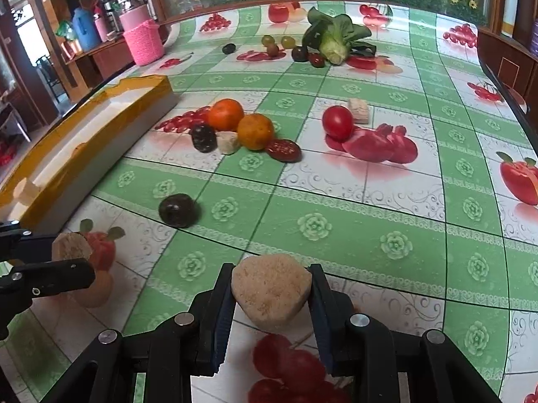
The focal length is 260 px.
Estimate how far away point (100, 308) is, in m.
0.15
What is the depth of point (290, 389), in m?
0.11
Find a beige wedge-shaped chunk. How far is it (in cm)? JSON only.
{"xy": [271, 290], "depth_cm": 9.3}
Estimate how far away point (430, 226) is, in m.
0.16
